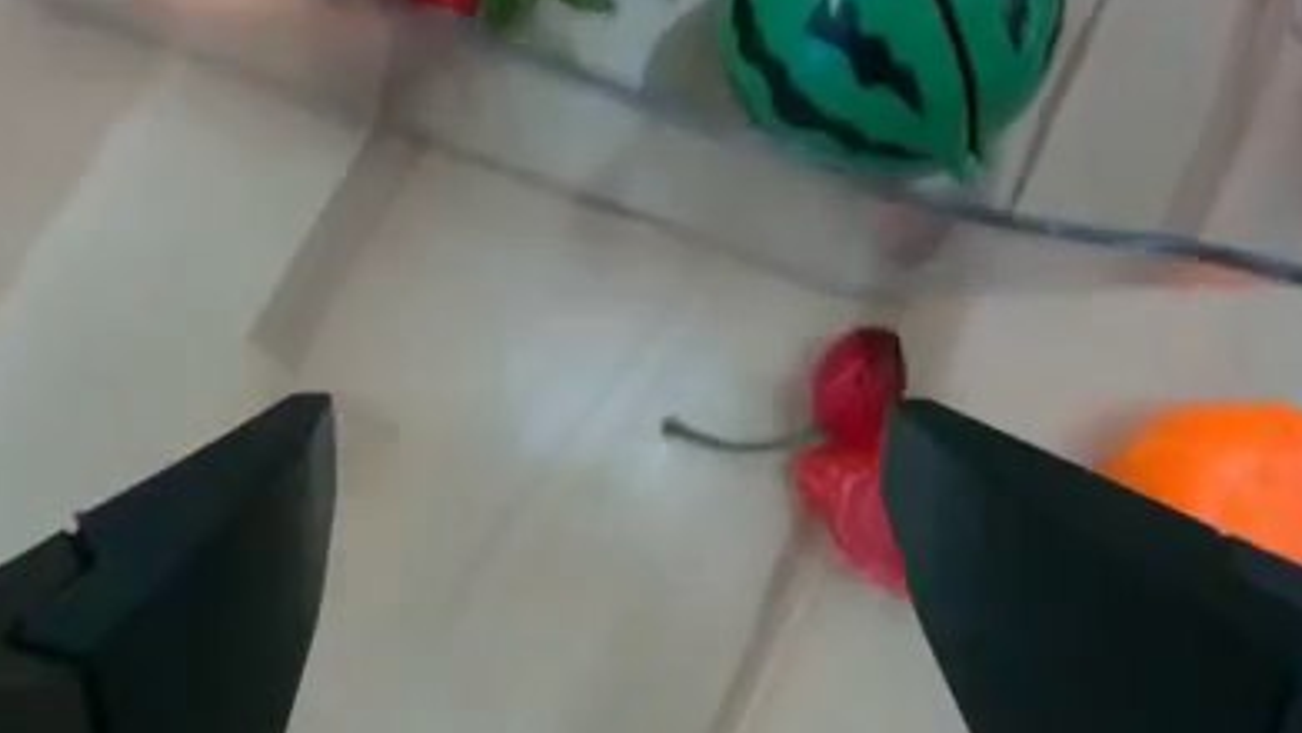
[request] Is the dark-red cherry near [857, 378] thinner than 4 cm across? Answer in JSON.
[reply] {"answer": true}
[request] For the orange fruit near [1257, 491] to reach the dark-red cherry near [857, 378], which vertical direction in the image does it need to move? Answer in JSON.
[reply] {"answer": "up"}
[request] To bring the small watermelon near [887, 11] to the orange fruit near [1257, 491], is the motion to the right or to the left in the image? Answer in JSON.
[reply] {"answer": "right"}
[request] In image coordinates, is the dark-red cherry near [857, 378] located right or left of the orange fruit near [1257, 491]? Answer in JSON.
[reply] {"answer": "left"}
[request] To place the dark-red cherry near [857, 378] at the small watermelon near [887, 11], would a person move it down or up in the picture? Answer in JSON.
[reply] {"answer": "up"}
